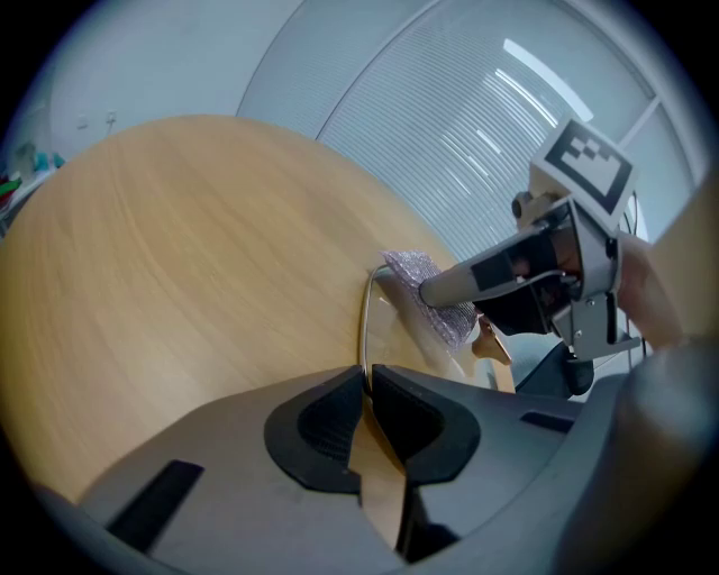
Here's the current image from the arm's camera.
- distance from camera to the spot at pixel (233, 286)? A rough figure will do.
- That's 10 cm.
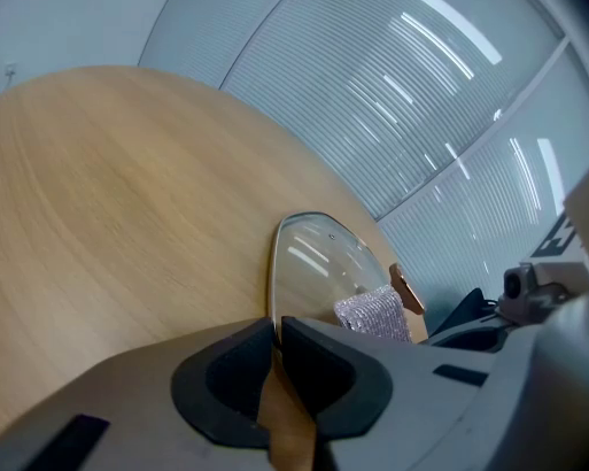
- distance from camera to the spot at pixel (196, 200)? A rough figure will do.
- That's 13 cm.
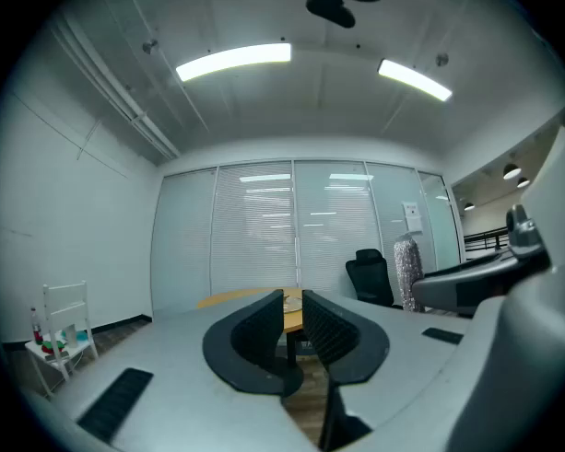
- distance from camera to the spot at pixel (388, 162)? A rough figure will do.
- That's 167 cm.
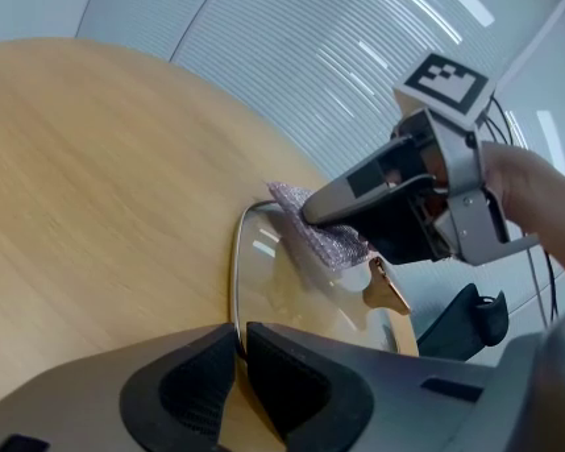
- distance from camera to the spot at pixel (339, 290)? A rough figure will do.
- That's 25 cm.
